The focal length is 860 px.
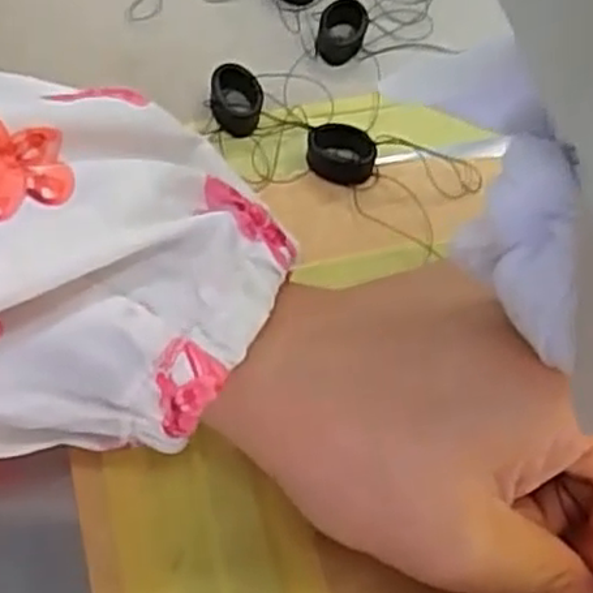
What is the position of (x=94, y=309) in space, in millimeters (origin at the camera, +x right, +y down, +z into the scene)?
(-40, 3, 170)

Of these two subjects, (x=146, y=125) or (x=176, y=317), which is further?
(x=146, y=125)

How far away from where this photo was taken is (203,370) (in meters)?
0.173

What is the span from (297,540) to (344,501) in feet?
0.120

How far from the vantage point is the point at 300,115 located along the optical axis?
0.870 ft

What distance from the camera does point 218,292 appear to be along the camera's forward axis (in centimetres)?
17.5

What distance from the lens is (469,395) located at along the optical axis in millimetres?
174

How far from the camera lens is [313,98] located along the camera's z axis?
0.271 metres

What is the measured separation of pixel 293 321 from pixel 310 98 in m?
0.111

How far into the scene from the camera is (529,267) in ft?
0.524

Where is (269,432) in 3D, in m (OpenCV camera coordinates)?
(-0.006, 0.028, 0.178)

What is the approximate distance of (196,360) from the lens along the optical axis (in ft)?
0.568

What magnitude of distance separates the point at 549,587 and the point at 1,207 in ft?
0.463

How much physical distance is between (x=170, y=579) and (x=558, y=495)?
0.093 m

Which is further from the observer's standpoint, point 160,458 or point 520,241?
point 160,458

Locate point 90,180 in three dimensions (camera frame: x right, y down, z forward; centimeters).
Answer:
(-4.3, -2.4, 17.8)

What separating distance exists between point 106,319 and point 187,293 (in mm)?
17

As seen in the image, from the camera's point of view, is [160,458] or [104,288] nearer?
[104,288]

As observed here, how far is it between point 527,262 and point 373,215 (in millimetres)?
101

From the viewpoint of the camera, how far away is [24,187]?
6.68 inches

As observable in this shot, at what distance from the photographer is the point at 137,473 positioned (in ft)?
0.691
